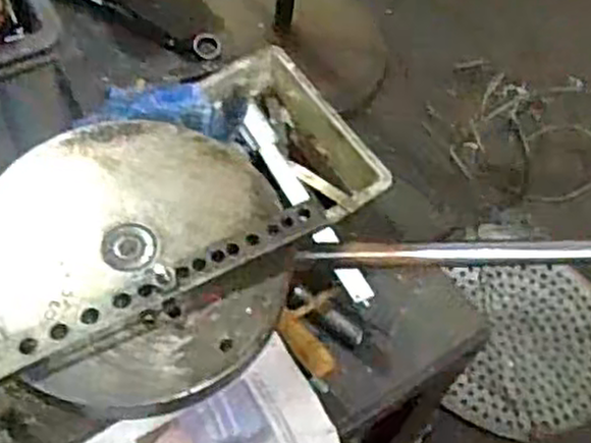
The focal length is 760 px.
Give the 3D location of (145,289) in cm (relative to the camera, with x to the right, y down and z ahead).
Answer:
(-8.4, 3.8, 42.4)

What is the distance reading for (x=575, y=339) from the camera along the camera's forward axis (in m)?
1.406

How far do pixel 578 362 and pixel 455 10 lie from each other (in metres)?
0.882

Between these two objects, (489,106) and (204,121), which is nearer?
(204,121)

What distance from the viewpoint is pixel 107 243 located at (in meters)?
0.457

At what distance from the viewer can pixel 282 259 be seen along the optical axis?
0.449 metres

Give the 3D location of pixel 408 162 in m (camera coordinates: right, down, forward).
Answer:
(0.257, -0.136, 1.762)

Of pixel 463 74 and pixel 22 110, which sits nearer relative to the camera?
pixel 22 110

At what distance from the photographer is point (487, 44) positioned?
6.069 ft

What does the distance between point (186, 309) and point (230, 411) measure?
117 millimetres

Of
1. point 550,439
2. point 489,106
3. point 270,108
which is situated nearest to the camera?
point 270,108

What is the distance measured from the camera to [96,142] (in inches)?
19.35

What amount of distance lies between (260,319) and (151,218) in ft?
0.315

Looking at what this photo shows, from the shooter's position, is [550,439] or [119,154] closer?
[119,154]

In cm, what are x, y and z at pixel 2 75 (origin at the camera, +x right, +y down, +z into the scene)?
(-21.6, -10.8, 55.1)

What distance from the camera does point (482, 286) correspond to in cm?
142.8

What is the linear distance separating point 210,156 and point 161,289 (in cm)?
10.5

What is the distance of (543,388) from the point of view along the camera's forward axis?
1360 millimetres

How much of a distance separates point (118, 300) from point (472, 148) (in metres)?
1.359

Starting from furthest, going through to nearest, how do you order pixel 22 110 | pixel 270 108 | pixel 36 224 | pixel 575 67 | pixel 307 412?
pixel 575 67 → pixel 270 108 → pixel 22 110 → pixel 307 412 → pixel 36 224

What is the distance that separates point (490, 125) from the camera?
165.0cm

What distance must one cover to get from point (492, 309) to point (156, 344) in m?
1.083

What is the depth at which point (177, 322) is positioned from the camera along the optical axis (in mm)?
429
